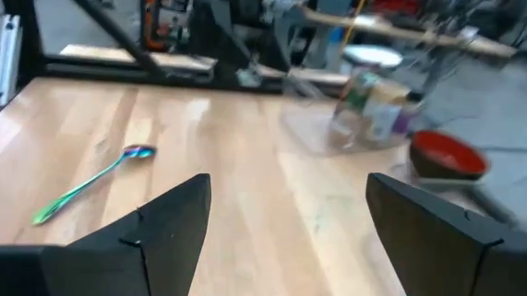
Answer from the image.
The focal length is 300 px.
Operator: If the teal handle must leave the photo by the nearest side, which way does it travel, left or right?
Robot: left
Operator: Would a rightward sideways sweep of the gripper, in the camera's view, be the direction that could clip the teal handle?
Robot: no
